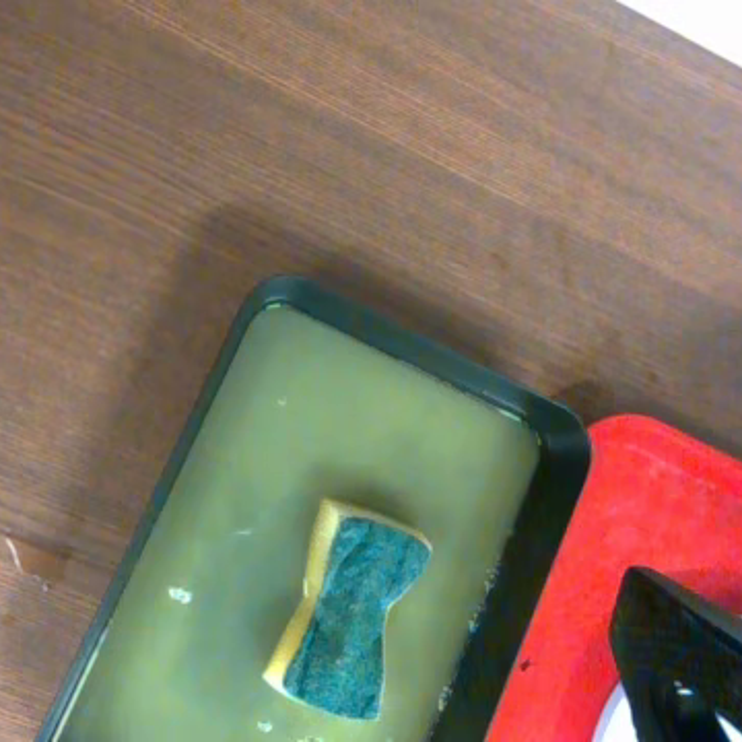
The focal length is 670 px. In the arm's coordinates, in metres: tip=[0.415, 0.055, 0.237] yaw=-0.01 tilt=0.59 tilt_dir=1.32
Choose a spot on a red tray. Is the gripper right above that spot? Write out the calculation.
Red tray: pixel (683, 514)
Where the gripper would land: (208, 493)
Gap right in the picture ≈ 0.268 m
Gap up in the picture ≈ -0.013 m
Picture right, in the arm's axes = (cos(yaw), sin(yaw)) = (cos(-0.01), sin(-0.01)) = (1.000, -0.010)
Picture up, in the arm's axes = (-sin(yaw), cos(yaw)) = (0.010, 1.000)
Move = gap right × picture right + gap up × picture up = 0.268 × (1.000, -0.010) + (-0.013) × (0.010, 1.000) = (0.268, -0.016) m
Goal = tip + move = (0.415, 0.055) + (0.268, -0.016) = (0.683, 0.039) m
Distance to move = √(0.268² + (-0.016)²) = 0.268 m
Lined up (within 0.02 m)? 0.268 ≥ 0.02, so no
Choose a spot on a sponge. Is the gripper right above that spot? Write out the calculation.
Sponge: pixel (365, 563)
Where the gripper would land: (208, 493)
Gap right in the picture ≈ 0.074 m
Gap up in the picture ≈ -0.031 m
Picture right, in the arm's axes = (cos(yaw), sin(yaw)) = (cos(-0.01), sin(-0.01)) = (1.000, -0.010)
Picture up, in the arm's axes = (-sin(yaw), cos(yaw)) = (0.010, 1.000)
Move = gap right × picture right + gap up × picture up = 0.074 × (1.000, -0.010) + (-0.031) × (0.010, 1.000) = (0.074, -0.032) m
Goal = tip + move = (0.415, 0.055) + (0.074, -0.032) = (0.489, 0.023) m
Distance to move = √(0.074² + (-0.032)²) = 0.081 m
Lined up (within 0.02 m)? 0.081 ≥ 0.02, so no
